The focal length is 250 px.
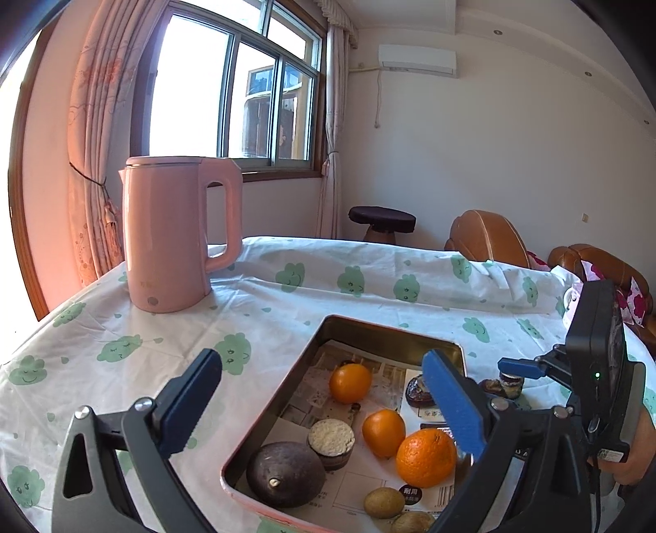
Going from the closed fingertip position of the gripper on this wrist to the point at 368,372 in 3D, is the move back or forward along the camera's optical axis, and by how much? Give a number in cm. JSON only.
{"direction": "forward", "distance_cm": 8.3}

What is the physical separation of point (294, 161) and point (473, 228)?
1.487 meters

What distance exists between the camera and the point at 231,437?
6.48 inches

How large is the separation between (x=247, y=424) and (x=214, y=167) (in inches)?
11.88

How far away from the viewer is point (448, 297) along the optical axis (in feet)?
1.249

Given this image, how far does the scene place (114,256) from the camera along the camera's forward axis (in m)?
0.644

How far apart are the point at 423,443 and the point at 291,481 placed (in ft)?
0.291

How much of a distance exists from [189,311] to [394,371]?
0.277m

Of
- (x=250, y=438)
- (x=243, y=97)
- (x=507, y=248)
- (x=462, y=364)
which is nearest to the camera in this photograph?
(x=250, y=438)

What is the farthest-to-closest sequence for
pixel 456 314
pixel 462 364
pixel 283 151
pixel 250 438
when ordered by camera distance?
pixel 283 151, pixel 456 314, pixel 462 364, pixel 250 438

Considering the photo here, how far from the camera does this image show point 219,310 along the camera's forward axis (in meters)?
0.326

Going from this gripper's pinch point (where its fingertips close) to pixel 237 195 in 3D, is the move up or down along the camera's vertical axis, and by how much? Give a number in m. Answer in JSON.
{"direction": "up", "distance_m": 0.152}

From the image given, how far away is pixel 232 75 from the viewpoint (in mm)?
1019

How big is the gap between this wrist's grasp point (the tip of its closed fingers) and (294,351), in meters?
0.150

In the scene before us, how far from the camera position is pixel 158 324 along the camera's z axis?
0.277 metres

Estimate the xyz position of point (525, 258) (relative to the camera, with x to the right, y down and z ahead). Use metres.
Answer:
(1.091, -0.121, 1.011)

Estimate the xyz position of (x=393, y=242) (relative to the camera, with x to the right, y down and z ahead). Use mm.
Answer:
(645, -335, 2148)

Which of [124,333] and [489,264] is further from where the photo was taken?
[489,264]

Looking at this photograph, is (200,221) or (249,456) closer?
(249,456)

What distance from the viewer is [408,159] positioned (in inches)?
84.34

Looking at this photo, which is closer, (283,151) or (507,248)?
(507,248)

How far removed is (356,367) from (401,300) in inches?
7.96

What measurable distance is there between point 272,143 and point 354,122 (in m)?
1.095

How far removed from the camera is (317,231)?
241.8 cm

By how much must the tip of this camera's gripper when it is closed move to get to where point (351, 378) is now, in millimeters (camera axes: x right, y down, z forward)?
(27, 49, 72)

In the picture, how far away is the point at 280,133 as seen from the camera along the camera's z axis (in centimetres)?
166.9

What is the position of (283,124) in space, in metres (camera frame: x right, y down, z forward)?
(-0.307, -1.255, 1.726)
